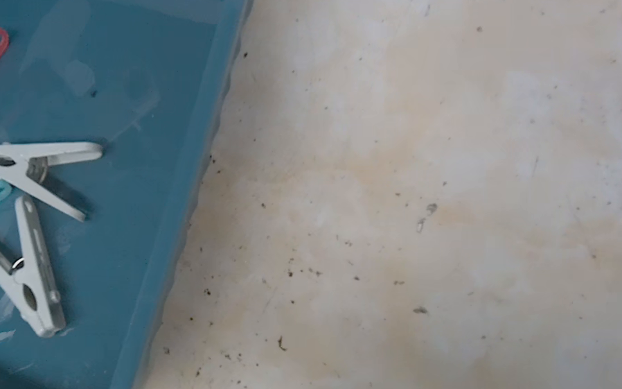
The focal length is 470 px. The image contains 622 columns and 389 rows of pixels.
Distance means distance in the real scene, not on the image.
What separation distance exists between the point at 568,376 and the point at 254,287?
0.11 metres

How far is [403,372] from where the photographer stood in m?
0.18

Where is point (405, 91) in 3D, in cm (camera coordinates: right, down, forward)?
(3.3, -3.6, 20.1)

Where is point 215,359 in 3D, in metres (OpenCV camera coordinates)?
(-0.037, 0.060, 0.175)

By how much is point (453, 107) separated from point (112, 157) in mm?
137

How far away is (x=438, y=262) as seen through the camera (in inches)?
7.40

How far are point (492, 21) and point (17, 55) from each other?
0.20 metres

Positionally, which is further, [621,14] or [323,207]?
[621,14]

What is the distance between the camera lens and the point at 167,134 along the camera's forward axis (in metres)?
0.19

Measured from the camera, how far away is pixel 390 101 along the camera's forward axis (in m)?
0.20

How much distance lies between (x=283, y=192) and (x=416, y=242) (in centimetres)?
5.2

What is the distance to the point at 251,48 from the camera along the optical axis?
0.659 ft

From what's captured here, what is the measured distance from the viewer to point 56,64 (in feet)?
0.64

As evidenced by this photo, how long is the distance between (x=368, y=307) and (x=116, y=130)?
0.403 feet

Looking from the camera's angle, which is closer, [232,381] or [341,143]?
[232,381]

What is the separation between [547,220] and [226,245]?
0.377ft

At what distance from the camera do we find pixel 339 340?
0.591 feet

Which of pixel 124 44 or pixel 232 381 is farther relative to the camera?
pixel 124 44

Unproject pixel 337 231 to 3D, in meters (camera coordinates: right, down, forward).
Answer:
(0.008, 0.014, 0.188)

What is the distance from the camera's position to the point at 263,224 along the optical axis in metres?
0.19

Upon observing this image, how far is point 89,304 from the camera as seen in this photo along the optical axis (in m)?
0.17
